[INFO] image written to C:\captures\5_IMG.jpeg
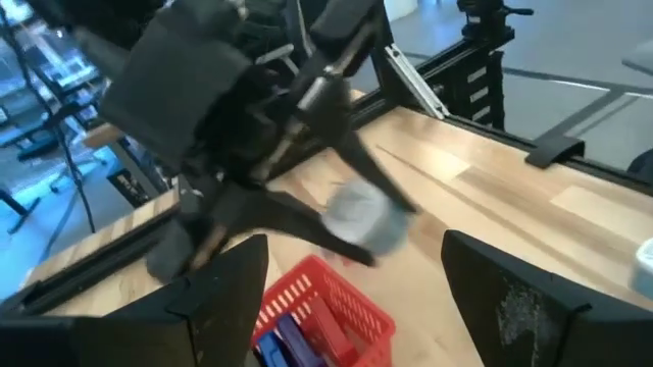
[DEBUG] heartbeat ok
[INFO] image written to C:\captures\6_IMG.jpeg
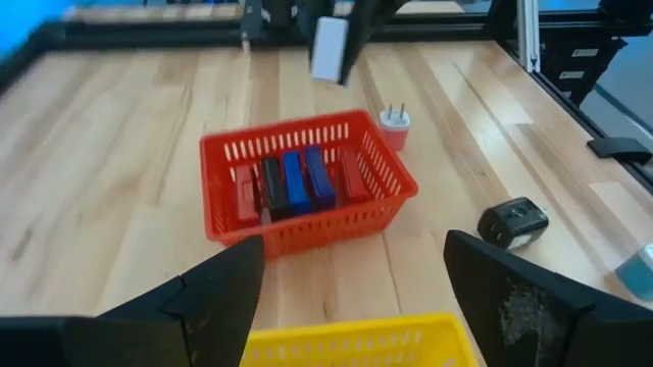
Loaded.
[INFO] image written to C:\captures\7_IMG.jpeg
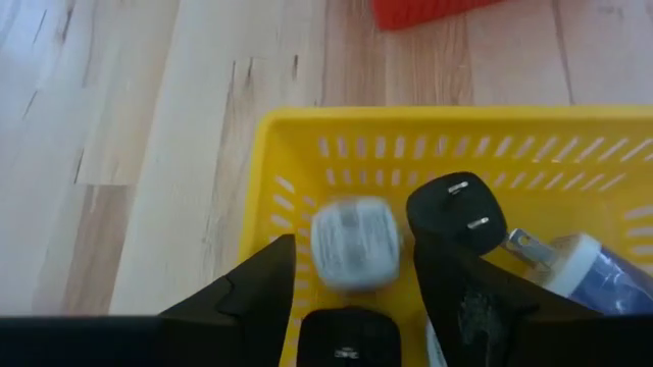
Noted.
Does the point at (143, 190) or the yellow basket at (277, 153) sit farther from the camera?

point at (143, 190)

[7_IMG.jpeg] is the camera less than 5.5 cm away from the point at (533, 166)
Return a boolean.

False

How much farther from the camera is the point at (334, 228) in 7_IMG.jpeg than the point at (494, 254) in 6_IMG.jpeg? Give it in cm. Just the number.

3.0

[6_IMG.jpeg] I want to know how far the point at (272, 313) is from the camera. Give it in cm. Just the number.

23.7

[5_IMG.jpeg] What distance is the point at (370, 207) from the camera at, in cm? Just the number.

15.6

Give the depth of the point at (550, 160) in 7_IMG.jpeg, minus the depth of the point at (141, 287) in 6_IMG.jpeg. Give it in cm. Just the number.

-13.2

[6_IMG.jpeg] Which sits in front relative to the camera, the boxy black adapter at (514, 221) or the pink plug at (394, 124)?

boxy black adapter

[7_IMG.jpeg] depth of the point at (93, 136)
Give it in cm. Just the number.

18.9

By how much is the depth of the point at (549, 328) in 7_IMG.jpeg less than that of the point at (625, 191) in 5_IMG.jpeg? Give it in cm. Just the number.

25.2

